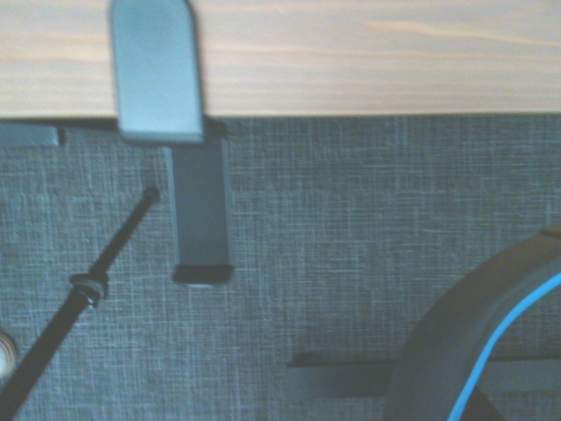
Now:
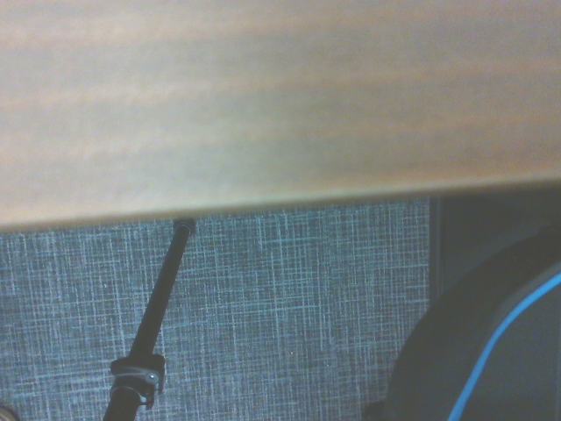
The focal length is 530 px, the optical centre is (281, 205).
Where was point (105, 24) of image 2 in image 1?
out of view
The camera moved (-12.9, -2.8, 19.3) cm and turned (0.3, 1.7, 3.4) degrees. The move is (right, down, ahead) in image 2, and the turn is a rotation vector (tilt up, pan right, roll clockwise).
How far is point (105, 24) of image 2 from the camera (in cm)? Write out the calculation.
Match in image 1: out of view, so can't triangulate
Depth ≈ 5.3 cm
